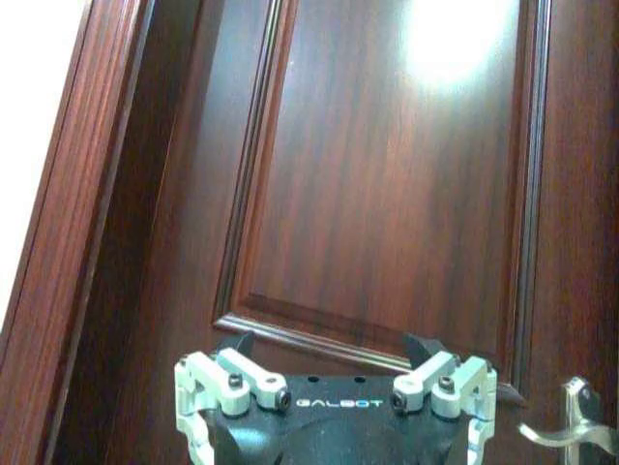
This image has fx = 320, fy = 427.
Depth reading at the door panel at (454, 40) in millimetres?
Roughly 464 mm.
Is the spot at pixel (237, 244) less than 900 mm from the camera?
Yep.
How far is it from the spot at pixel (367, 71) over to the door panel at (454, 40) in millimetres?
135 mm or so.
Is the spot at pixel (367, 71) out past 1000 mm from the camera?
Nope.
